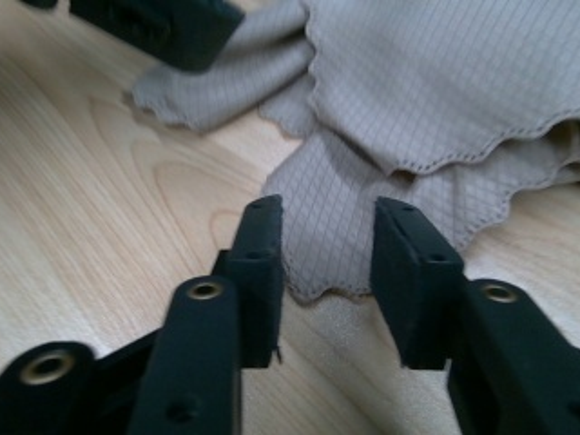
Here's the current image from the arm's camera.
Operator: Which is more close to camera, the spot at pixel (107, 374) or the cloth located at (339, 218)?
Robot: The closer one is the spot at pixel (107, 374).
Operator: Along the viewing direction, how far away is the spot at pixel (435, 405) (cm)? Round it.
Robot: It's 9cm away.
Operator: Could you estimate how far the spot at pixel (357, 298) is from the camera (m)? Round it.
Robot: 0.11m.
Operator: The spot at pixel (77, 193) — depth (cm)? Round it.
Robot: It's about 13cm away.
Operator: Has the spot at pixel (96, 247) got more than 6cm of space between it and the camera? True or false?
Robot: True
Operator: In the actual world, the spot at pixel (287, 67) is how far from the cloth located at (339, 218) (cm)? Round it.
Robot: Close to 7cm.
